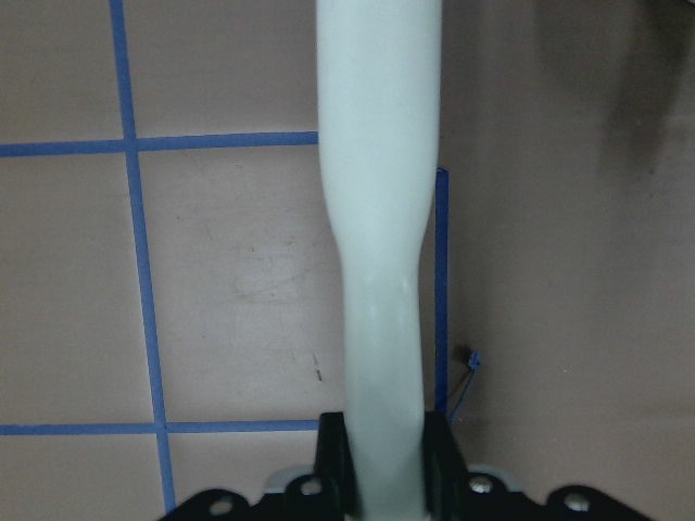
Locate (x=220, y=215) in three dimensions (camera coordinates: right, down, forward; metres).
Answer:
(-0.103, -0.038, 0.401)

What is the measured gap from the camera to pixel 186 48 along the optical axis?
0.38 m

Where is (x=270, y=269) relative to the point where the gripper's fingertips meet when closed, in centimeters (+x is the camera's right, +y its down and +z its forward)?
(-7.7, -5.2, 24.8)

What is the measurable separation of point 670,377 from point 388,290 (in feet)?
1.27

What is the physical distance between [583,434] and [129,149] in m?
0.44

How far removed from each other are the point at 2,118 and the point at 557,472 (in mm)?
540

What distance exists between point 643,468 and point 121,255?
477mm

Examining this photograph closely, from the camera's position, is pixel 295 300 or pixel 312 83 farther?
pixel 295 300

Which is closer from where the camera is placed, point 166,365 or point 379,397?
point 379,397

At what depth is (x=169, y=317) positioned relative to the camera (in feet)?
1.37

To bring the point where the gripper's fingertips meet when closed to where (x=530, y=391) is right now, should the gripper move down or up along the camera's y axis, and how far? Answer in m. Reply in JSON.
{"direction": "down", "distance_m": 0.051}

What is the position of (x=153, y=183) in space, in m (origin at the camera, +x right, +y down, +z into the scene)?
(-0.155, -0.062, 0.397)

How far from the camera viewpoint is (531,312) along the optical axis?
0.41 metres

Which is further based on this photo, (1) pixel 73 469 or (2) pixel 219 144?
(1) pixel 73 469

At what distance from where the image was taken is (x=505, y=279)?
1.333ft

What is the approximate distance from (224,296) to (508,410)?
0.26 meters

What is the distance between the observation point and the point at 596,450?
432 millimetres

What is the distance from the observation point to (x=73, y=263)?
1.346ft

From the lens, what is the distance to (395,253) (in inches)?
5.64

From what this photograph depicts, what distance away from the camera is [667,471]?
1.426 feet

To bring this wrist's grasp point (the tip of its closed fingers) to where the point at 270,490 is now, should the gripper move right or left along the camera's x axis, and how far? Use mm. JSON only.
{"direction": "left", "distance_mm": 31}

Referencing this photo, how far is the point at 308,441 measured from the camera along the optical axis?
0.44 metres

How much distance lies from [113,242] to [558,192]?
1.168 ft

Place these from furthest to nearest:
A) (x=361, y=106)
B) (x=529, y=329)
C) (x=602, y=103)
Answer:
1. (x=529, y=329)
2. (x=602, y=103)
3. (x=361, y=106)

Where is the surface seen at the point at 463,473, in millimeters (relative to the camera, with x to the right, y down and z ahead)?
(27, 50, 120)

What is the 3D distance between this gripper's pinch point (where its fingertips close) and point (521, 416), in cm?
30.8

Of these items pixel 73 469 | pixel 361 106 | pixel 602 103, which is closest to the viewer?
pixel 361 106
